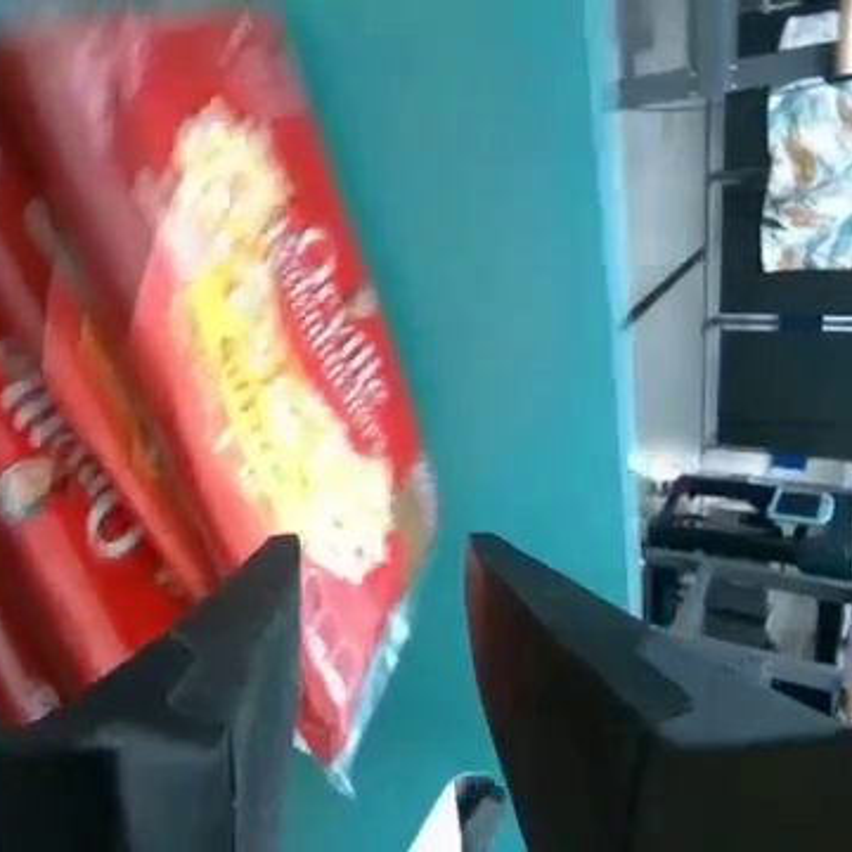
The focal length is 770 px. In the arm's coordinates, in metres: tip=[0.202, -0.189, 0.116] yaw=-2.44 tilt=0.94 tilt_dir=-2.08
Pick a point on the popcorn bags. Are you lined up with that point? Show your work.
Popcorn bags: at (207, 405)
Where the gripper would land, going straight down: (48, 496)
Offset right in the image ≈ 0.018 m
Offset up in the image ≈ 0.020 m
Image right, in the arm's axes = (cos(yaw), sin(yaw)) = (cos(-2.44), sin(-2.44)) = (-0.764, -0.645)
Image up, in the arm's axes = (-sin(yaw), cos(yaw)) = (0.645, -0.764)
Move = offset right × image right + offset up × image up = 0.018 × (-0.764, -0.645) + 0.020 × (0.645, -0.764) = (-0.001, -0.027) m
Target = tip + move = (0.202, -0.189) + (-0.001, -0.027) = (0.201, -0.216) m
Distance to move = √((-0.001)² + (-0.027)²) = 0.027 m
Lined up (within 0.02 m)? 0.027 ≥ 0.02, so no
